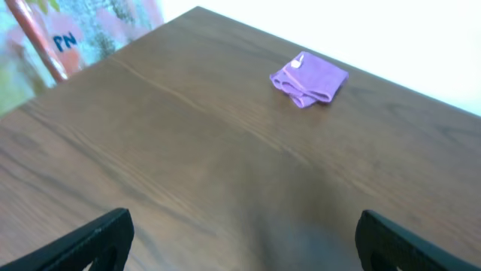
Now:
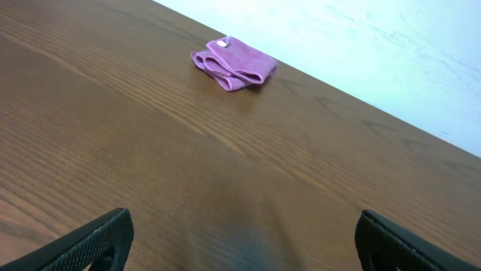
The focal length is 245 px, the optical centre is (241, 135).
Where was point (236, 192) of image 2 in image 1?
[304, 198]
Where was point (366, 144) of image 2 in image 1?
[436, 153]
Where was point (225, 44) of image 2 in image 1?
[298, 64]
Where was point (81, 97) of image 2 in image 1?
[197, 125]
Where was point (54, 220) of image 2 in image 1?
[195, 212]
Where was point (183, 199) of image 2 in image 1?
[267, 202]
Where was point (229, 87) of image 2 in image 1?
[302, 105]
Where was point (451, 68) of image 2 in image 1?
out of view
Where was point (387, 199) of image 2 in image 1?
[448, 210]
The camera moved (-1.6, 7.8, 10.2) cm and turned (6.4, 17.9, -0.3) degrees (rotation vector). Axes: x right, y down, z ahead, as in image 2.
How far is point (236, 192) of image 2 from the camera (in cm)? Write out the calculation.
Match in image 1: (304, 198)
Lens distortion: small
Corrected for the turn = (304, 198) rotated by (-6.4, -17.9, 0.3) degrees = (226, 226)
Parallax in y = 226 - 192 = 34 px
Pixels from centre = 226 - 135 = 91 px
Depth = (focal length * move down - pixels from centre * move ahead) / parallax = (245 * 7.8 - 91 * 10.2) / 34 = (1911 - 928.2) / 34 = 982.8 / 34 = 28.9 cm
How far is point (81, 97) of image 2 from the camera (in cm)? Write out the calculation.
Match in image 1: (197, 125)
Lens distortion: small
Corrected for the turn = (197, 125) rotated by (-6.4, -17.9, 0.3) degrees = (110, 153)
Parallax in y = 153 - 97 = 56 px
Pixels from centre = 153 - 135 = 18 px
Depth = (focal length * move down - pixels from centre * move ahead) / parallax = (245 * 7.8 - 18 * 10.2) / 56 = (1911 - 183.6) / 56 = 1727.4 / 56 = 30.8 cm
